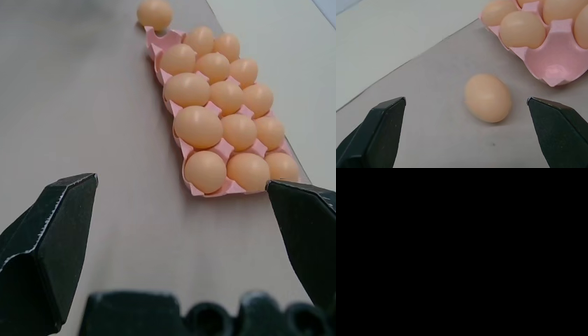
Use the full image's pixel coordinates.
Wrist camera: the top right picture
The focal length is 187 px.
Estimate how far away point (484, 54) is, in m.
0.227
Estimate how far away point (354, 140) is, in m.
0.063
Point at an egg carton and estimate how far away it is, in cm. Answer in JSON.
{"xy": [555, 60], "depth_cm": 17.2}
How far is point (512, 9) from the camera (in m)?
0.204
